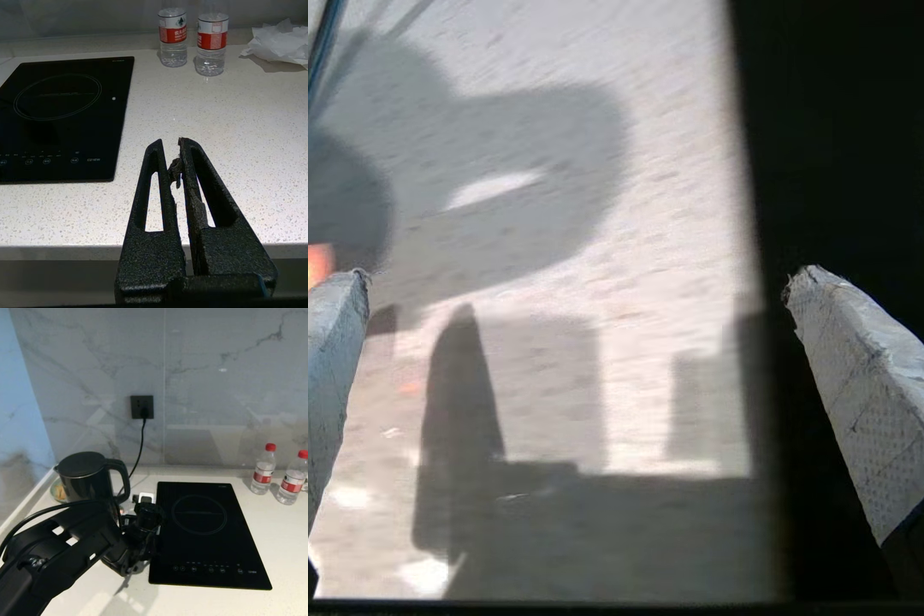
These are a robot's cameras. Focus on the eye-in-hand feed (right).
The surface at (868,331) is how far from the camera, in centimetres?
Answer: 10.8 cm
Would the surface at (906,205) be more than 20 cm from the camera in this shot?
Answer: No
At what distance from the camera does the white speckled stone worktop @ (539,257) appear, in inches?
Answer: 6.7 in
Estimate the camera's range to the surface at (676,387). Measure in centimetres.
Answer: 15.0 cm
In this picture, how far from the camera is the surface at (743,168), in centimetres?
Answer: 17.7 cm
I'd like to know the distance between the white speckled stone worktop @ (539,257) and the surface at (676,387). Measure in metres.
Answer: 0.057 m
